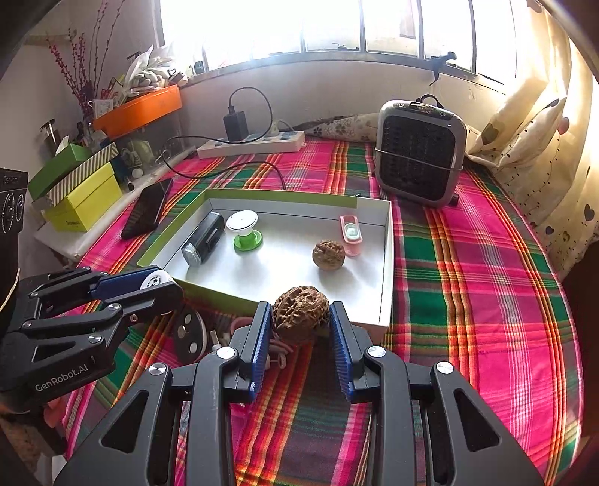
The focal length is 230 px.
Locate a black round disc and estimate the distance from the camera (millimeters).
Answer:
(189, 335), 163 millimeters

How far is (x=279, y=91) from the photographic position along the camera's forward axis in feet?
1.548

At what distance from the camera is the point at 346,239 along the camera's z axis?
0.218m

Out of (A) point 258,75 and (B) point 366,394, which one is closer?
(B) point 366,394

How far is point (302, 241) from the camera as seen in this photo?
0.819 ft

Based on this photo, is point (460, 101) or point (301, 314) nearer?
point (301, 314)

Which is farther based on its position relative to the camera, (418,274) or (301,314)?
(418,274)

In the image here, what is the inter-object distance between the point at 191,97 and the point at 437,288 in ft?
2.402

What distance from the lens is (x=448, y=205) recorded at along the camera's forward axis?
10.98 inches

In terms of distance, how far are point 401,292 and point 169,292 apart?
187 millimetres

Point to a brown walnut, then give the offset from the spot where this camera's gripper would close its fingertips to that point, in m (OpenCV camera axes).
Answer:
[300,313], offset (0.000, -0.008, -0.026)

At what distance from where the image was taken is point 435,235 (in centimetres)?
23.9

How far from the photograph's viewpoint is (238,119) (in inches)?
17.37

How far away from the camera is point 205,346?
15.8 cm

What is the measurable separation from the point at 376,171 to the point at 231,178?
0.246 metres

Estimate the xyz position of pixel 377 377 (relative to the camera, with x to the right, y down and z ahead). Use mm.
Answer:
(29, 45, 70)

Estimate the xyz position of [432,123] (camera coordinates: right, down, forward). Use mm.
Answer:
(155, -146, 202)

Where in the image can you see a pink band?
(239,323)

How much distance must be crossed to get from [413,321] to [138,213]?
428 mm

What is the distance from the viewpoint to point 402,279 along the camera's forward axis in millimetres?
202
